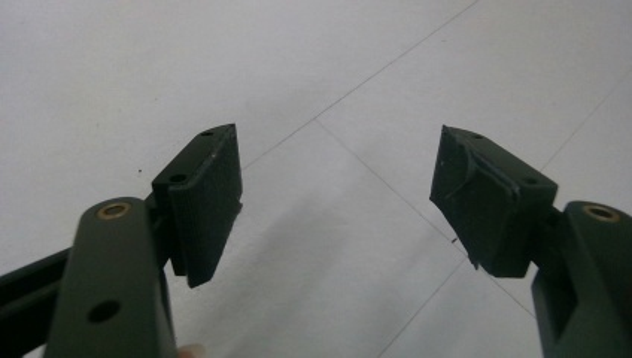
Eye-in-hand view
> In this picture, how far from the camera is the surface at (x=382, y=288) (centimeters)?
Maybe 12.5 cm.
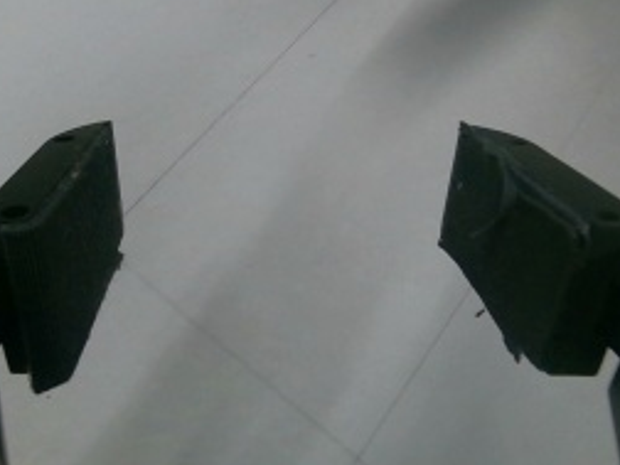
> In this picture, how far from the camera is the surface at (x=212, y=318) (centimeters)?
Maybe 14.9 cm.
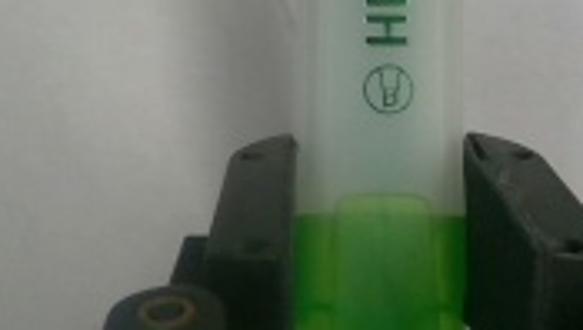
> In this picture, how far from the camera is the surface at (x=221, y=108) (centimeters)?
Maybe 16.4 cm.
